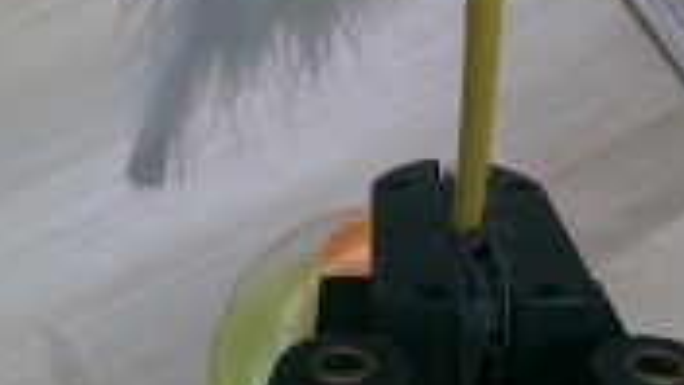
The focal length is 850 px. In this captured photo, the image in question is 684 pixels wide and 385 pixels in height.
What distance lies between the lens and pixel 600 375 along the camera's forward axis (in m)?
0.073

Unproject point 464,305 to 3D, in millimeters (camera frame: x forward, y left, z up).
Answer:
(91, -13, -12)

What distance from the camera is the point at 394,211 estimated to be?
0.117 meters

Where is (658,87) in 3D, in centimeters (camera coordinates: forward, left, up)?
(32.7, -12.5, 4.1)

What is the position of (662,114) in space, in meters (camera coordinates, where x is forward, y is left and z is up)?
(0.324, -0.125, 0.030)

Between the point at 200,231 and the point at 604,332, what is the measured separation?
23.9 cm

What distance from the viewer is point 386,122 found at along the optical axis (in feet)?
1.057

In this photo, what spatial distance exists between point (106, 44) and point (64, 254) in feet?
0.273

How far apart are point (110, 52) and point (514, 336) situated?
276 mm

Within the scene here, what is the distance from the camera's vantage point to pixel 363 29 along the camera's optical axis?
333 mm

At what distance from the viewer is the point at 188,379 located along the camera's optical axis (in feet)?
0.970

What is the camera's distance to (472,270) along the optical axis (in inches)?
3.90

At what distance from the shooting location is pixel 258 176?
316 mm

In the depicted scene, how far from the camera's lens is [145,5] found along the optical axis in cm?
33.4

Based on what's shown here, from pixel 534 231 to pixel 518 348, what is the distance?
0.023m

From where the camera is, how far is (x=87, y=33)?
0.331 metres

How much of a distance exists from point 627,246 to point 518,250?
9.12 inches
